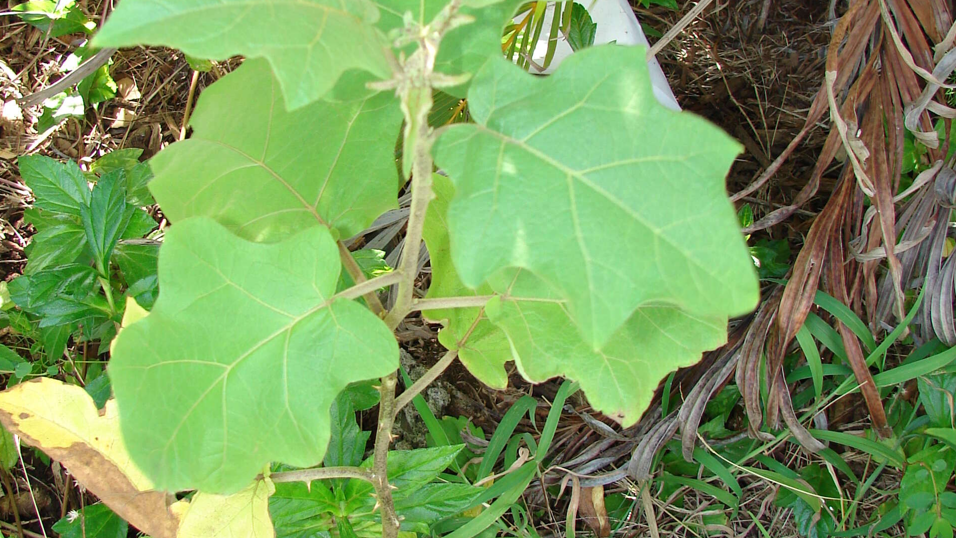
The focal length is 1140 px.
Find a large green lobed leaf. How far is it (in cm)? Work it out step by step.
Pixel: (596, 198)
Edge pixels: (469, 102), (743, 311)
Apparent span = sqrt((743 - 469)^2 + (311 - 102)^2) = 345 px
True span: about 16.8 cm
Depth = focal length * true span / apparent span = 1140 * 16.8 / 345 = 55.5 cm
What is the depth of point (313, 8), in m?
0.541
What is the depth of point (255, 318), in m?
0.654
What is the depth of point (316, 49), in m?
0.534
